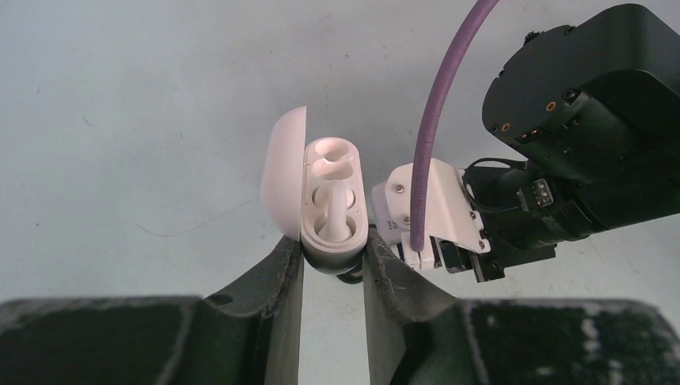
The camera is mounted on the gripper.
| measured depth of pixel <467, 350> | 3.6 centimeters |
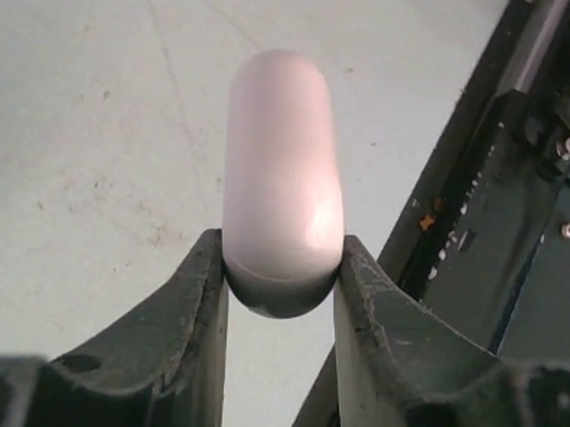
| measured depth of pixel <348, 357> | 10.3 centimeters |
